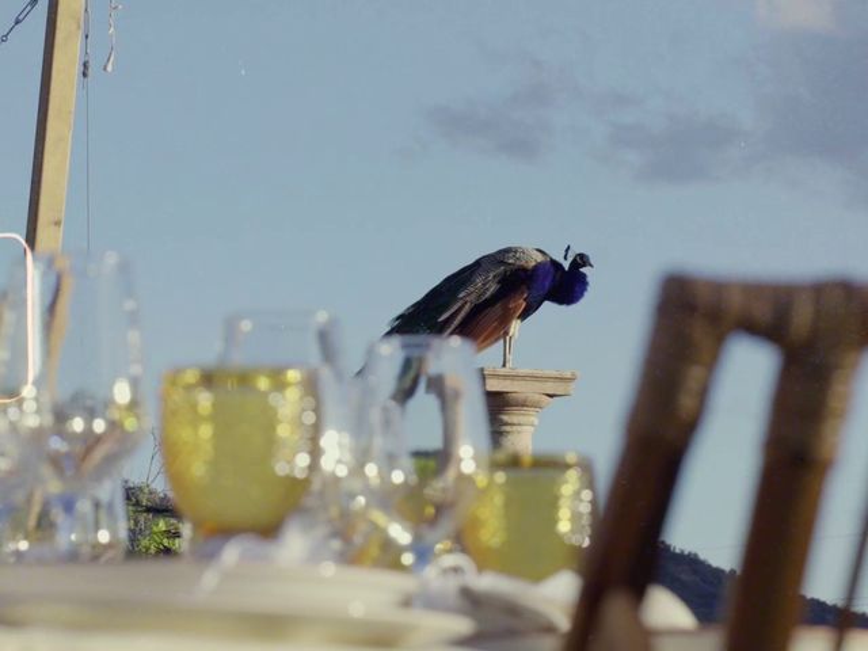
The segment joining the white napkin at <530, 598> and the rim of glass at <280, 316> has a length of 30 centimetres.
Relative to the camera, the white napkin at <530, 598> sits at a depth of 196 centimetres.
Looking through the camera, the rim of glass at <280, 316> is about 206 centimetres away.
